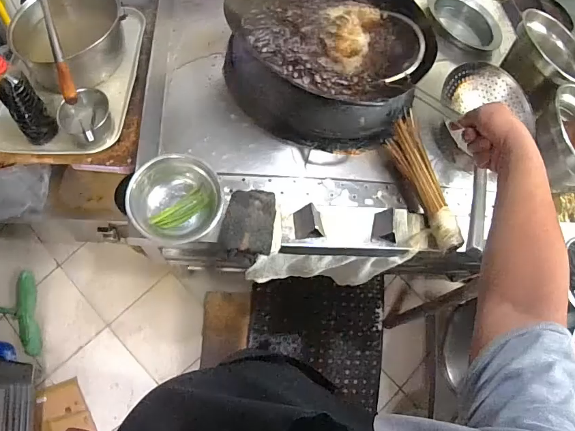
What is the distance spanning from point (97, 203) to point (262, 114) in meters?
0.64

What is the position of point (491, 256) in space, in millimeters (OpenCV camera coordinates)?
(227, 42, 418)

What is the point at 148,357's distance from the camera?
50.28 inches

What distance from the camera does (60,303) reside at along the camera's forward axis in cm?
131.8

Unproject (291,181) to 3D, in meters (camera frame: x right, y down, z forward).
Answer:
(0.009, -0.070, 0.859)

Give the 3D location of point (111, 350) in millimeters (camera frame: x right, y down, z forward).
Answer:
(-574, 460, 1268)

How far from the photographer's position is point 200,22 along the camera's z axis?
101.3 cm

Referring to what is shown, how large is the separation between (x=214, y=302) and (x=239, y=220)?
2.477ft

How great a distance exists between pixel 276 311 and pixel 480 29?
3.823 ft

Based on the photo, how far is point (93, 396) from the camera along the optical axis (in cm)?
119.1

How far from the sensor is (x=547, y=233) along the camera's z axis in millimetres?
381

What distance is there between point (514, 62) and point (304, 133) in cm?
64.0

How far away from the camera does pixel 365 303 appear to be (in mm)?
1498

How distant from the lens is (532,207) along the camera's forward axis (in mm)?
399

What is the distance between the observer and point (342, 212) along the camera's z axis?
2.643ft

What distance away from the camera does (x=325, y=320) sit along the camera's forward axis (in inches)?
57.02
